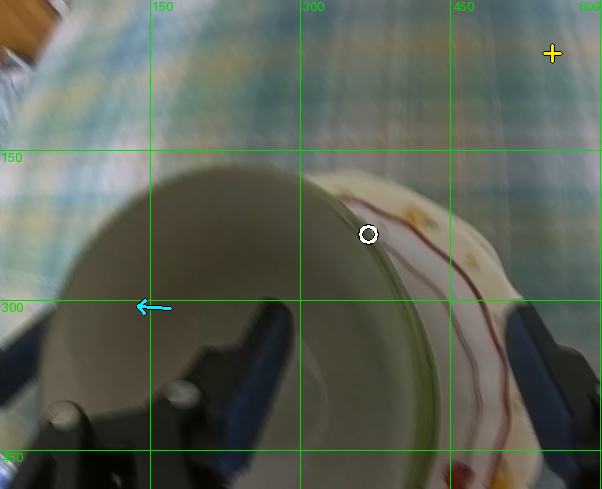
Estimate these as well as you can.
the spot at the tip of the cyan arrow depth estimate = 14.3 cm
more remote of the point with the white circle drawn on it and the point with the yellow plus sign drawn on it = the point with the yellow plus sign drawn on it
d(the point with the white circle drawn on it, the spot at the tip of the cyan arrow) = 9.1 cm
